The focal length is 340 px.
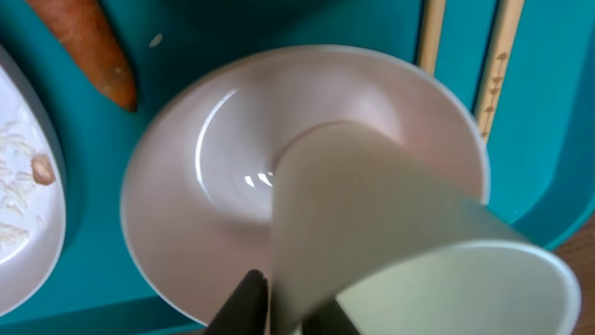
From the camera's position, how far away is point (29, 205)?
0.145m

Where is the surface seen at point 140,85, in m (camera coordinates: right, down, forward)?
(-0.061, -0.032, 0.129)

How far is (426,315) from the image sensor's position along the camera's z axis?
0.121 m

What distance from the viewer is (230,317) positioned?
65mm

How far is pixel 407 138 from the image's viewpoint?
0.135 m

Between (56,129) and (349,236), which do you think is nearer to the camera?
(349,236)

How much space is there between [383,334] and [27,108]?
14.7cm

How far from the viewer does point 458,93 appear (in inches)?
5.76

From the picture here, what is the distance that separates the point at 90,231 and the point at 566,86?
22.6cm

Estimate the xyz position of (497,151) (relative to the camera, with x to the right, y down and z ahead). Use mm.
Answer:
(94, -7, 163)

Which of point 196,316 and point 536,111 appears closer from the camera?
point 196,316

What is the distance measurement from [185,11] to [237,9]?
0.019m

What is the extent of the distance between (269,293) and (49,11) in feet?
0.340

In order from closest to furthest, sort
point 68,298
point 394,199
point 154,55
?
point 394,199
point 154,55
point 68,298

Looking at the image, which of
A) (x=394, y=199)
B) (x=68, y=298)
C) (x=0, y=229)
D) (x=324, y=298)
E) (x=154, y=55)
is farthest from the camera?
(x=68, y=298)

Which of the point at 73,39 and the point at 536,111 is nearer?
the point at 73,39

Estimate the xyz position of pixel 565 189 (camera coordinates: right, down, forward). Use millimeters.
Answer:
(131, 11, 170)

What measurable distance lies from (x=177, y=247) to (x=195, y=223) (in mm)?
12

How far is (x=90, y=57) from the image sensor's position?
0.350 feet

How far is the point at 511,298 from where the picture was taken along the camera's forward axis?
0.340 ft

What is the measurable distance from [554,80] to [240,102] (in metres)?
0.132

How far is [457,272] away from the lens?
0.388ft

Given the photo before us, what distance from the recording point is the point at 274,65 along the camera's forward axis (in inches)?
4.69
